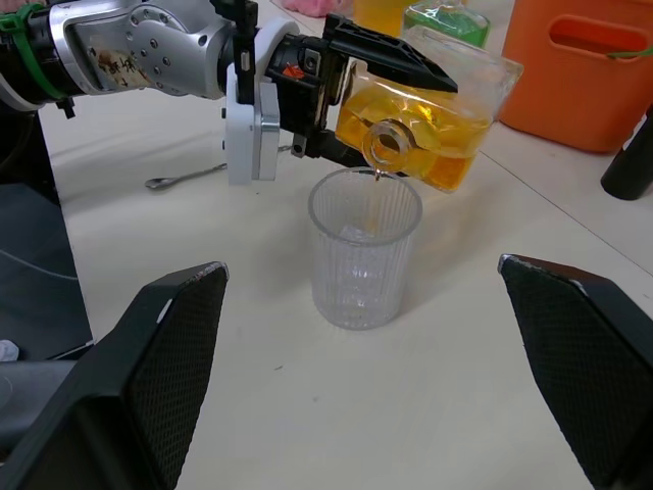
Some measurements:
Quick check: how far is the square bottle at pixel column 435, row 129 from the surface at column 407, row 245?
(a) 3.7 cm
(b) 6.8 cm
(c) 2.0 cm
(b)
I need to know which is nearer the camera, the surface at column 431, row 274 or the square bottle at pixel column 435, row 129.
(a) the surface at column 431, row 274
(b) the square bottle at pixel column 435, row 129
(b)
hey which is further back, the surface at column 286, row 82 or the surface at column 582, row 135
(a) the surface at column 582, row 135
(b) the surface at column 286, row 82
(a)
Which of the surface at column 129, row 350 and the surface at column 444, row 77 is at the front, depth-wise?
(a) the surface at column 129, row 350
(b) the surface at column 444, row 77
(a)
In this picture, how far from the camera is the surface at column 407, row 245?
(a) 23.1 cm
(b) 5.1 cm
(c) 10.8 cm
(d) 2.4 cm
(a)
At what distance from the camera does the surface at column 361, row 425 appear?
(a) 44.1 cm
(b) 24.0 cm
(b)
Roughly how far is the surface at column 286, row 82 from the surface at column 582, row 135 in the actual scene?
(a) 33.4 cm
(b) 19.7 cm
(a)
